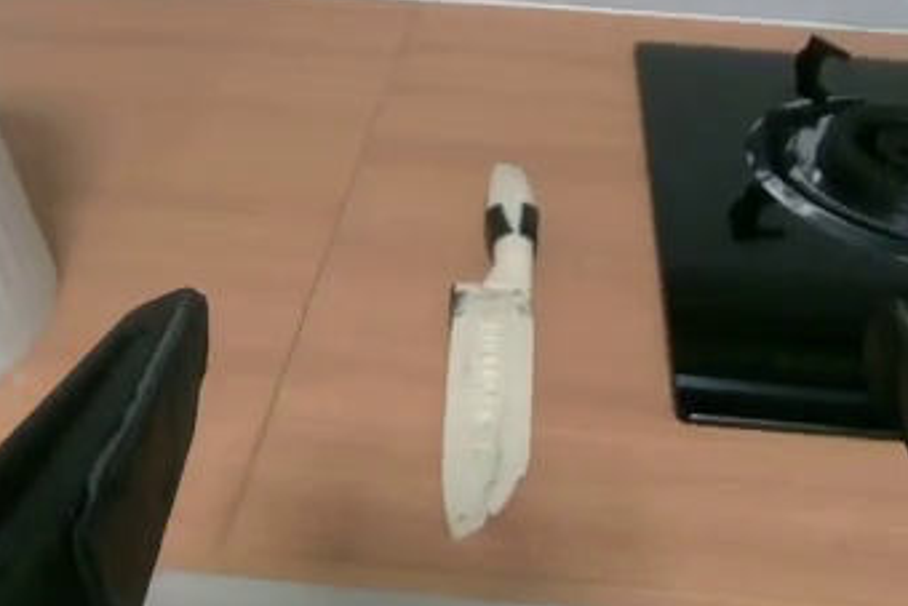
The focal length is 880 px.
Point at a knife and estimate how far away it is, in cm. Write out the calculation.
Position in the image: (487, 420)
Opposite edges: (449, 349), (532, 352)
Size in the image = √((532 - 449)² + (352 - 349)²) = 83 px
Actual size ≈ 4.0 cm
Distance from the camera = focal length × actual size / size in the image = 880 × 4.0 / 83 = 42.4 cm
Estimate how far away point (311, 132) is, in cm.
57.6
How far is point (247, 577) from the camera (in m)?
0.356
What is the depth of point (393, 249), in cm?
49.2
